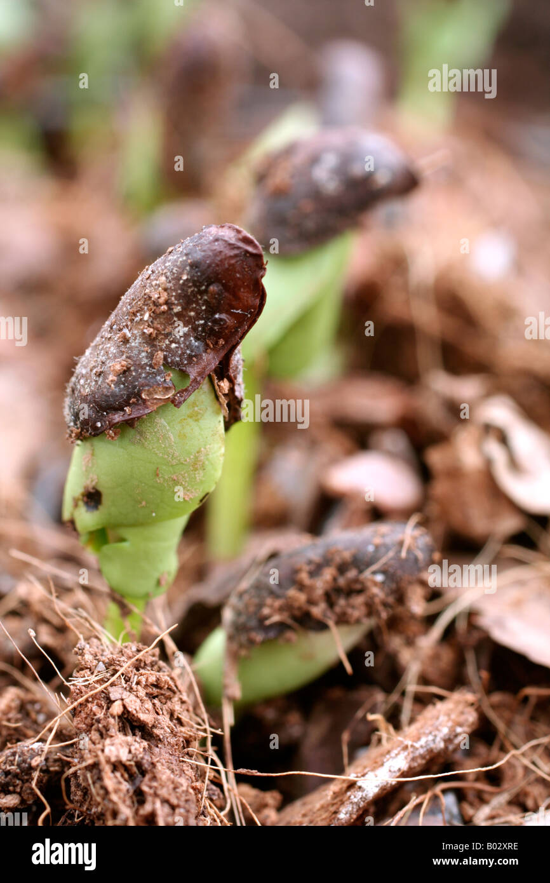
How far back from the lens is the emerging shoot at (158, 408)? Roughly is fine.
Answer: About 7 centimeters.
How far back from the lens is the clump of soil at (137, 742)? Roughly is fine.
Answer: About 7 centimeters.
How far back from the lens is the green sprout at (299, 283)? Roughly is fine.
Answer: About 11 centimeters.
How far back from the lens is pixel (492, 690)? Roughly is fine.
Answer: About 9 centimeters.
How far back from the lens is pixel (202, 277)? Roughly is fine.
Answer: About 7 centimeters.
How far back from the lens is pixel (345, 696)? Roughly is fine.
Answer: About 9 centimeters.
